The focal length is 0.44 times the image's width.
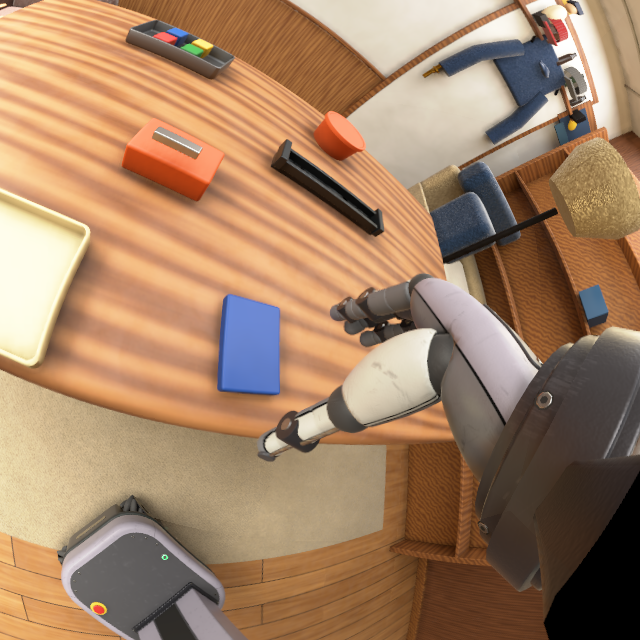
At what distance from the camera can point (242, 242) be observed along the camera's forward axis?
296 millimetres

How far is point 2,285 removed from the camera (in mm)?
114

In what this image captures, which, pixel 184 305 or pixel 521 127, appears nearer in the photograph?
pixel 184 305

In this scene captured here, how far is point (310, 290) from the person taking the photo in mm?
346

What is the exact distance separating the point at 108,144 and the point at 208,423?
1.017ft

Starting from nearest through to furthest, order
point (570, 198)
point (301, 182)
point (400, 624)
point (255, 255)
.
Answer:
point (255, 255), point (301, 182), point (570, 198), point (400, 624)

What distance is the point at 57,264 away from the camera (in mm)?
153

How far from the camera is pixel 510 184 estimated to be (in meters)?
1.590

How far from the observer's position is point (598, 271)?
1.050 m

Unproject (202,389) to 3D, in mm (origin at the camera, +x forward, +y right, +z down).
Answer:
(221, -100, 59)

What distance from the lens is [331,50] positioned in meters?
1.154

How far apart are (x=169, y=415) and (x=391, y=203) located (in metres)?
0.629

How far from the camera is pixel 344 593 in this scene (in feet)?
3.353

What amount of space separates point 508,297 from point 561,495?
5.641ft

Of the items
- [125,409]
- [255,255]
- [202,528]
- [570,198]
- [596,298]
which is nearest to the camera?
[125,409]

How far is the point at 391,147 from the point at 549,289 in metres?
1.461

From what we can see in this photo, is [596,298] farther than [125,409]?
Yes

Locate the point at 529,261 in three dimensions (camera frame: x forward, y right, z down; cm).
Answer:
(144.6, 135.6, -37.9)

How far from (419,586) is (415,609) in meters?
0.239

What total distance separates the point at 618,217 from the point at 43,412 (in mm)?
1957

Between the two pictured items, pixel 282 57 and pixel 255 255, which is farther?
pixel 282 57

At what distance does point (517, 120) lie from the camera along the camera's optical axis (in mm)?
1252

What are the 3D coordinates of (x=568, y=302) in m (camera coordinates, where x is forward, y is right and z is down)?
(1.185, 1.442, -0.102)
